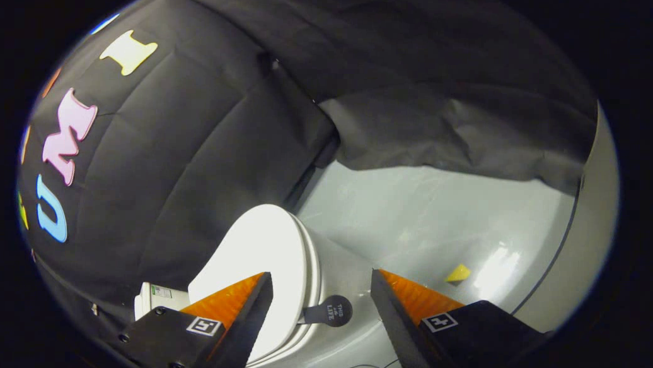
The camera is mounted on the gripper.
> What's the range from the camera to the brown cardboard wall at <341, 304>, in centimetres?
I don't see the brown cardboard wall anywhere in the frame.
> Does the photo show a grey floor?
Yes
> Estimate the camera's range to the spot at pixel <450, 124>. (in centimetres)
49.5 cm
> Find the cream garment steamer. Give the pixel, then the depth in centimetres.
There isn't a cream garment steamer in this view.
